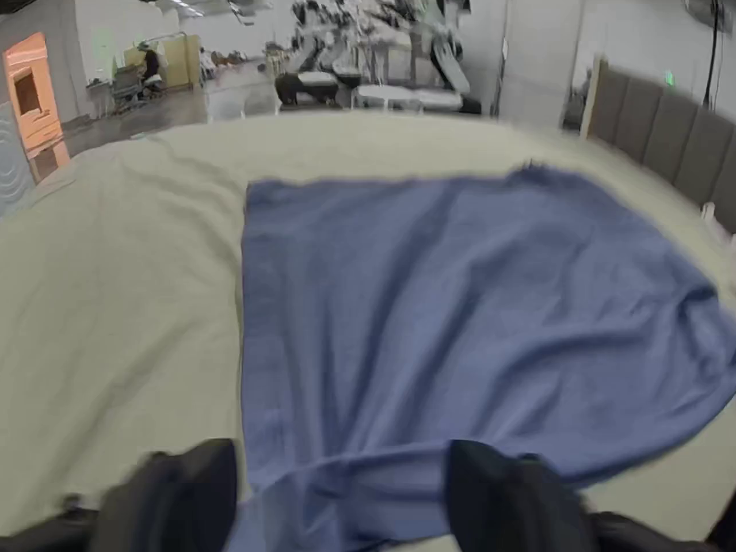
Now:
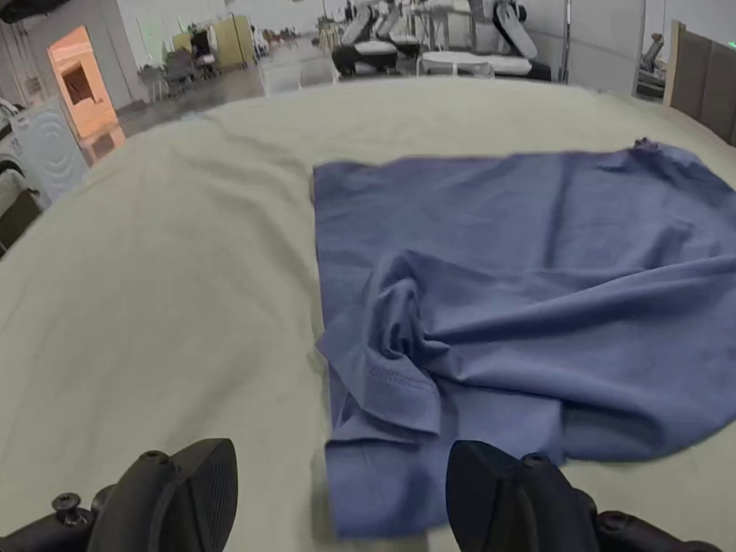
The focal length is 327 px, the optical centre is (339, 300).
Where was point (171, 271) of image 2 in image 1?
[131, 259]
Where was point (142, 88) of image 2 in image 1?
[89, 103]
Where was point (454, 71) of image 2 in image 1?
[385, 105]
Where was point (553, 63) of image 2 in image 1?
[484, 98]
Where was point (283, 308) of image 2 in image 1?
[217, 280]
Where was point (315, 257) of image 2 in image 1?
[242, 247]
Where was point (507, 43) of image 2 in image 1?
[442, 78]
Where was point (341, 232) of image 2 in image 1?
[262, 231]
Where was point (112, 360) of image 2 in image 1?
[84, 321]
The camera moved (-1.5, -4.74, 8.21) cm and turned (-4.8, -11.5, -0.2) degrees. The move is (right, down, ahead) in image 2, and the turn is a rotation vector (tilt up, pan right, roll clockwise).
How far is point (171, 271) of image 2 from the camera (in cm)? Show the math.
Same point in image 1: (131, 259)
Lens distortion: too large to triangulate
Estimated depth ≈ 25.8 cm
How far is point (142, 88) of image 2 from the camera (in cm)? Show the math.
Same point in image 1: (89, 103)
Lens distortion: too large to triangulate
Estimated depth ≈ 488.6 cm
